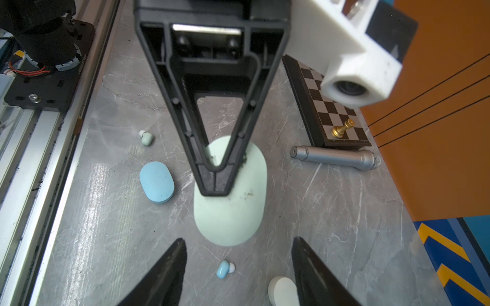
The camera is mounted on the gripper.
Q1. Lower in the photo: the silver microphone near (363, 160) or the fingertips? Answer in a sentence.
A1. In the photo, the fingertips appear lower than the silver microphone near (363, 160).

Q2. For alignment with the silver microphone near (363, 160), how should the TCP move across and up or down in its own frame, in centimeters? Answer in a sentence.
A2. It's 29.6 cm right and 11.8 cm down in the gripper's frame.

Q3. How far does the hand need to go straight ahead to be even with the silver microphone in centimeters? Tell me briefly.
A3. Close to 28.4 cm.

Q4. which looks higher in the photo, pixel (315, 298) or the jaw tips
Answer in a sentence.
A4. In the photo, the jaw tips appear higher than pixel (315, 298).

